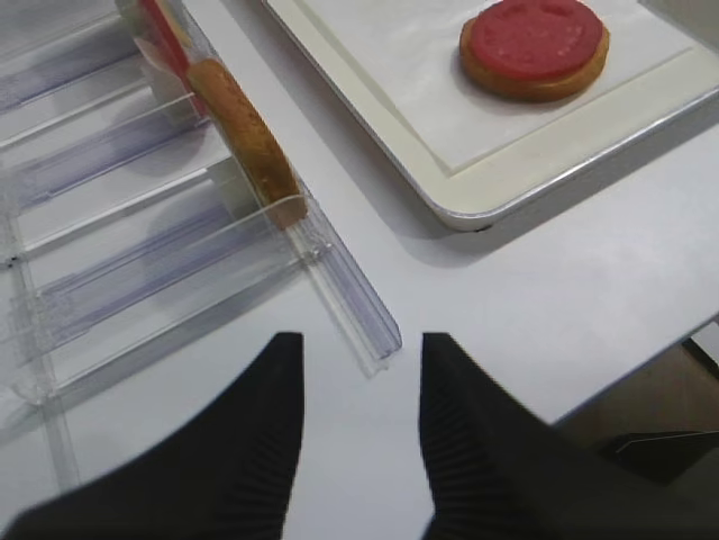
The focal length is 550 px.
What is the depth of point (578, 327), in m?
0.29
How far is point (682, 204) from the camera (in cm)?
31.9
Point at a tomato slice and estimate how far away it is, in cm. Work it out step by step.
Location: (525, 39)
Edge pixels: (472, 40), (600, 40)
Size in the image = 600 − 472 = 128 px
Physical size ≈ 8.1 cm
Distance = focal length × physical size ÷ size in the image = 550 × 8.1 ÷ 128 = 34.8 cm
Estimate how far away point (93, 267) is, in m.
0.34
